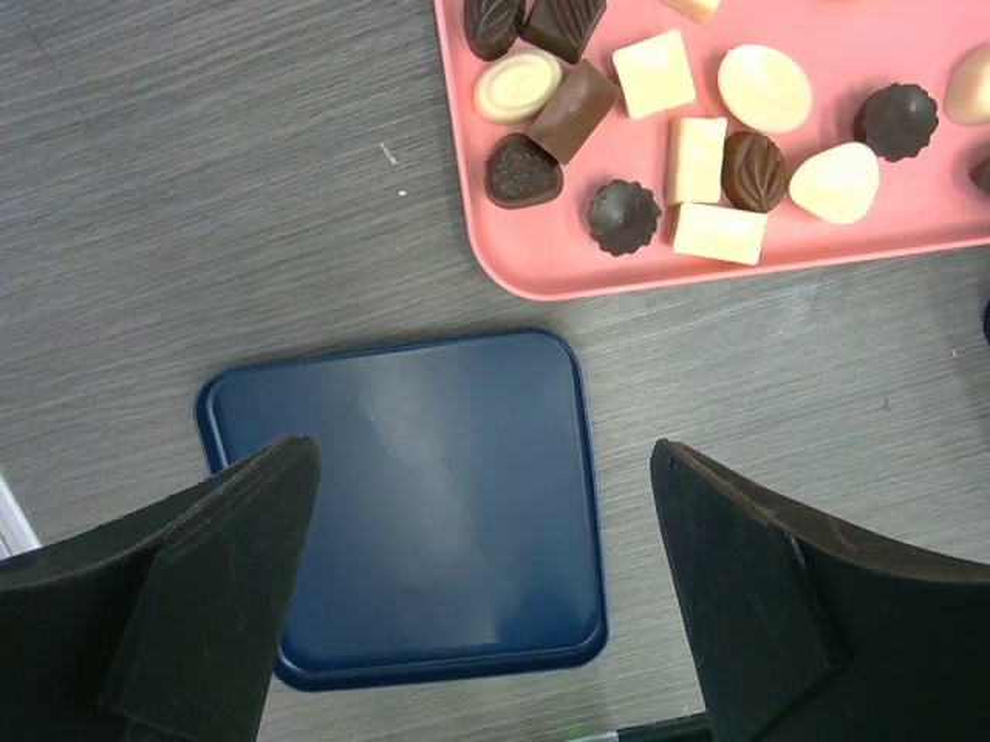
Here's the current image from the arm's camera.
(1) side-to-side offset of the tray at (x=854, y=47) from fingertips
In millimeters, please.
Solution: 150 right
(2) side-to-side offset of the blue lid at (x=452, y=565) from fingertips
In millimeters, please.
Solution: 19 left
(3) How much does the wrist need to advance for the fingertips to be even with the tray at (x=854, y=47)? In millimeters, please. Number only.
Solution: 174
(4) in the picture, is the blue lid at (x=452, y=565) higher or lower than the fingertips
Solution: lower
